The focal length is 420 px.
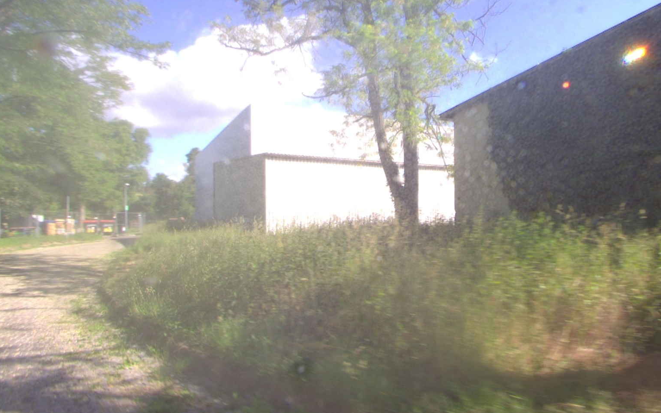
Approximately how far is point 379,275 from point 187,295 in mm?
4026

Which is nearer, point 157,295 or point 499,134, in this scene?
point 157,295

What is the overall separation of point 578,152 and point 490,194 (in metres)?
2.83

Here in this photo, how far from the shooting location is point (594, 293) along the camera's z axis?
3.83 m

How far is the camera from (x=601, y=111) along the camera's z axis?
889 centimetres

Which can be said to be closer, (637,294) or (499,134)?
(637,294)

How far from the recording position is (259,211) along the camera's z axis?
22.3m

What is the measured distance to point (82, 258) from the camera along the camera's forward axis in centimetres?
1797

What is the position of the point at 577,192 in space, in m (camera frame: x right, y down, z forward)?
(5.59, -0.31, 9.14)

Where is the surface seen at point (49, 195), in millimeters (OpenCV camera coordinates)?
(-17170, -632, 27573)

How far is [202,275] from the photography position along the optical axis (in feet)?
22.3

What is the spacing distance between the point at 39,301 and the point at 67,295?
80cm

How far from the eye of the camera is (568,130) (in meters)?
9.29

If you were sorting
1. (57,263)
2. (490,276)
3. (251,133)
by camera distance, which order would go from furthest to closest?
1. (251,133)
2. (57,263)
3. (490,276)

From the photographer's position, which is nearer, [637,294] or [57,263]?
[637,294]

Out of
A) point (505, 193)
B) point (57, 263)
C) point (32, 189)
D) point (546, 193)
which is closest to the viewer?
point (546, 193)

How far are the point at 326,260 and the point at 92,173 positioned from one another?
3816 centimetres

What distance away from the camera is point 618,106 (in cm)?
849

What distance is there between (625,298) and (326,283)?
324 cm

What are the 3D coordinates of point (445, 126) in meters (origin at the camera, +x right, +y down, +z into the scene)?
(4.25, -2.83, 15.35)

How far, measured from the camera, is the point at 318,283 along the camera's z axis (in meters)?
5.27

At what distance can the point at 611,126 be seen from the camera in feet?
28.2

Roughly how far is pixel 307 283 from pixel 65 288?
309 inches
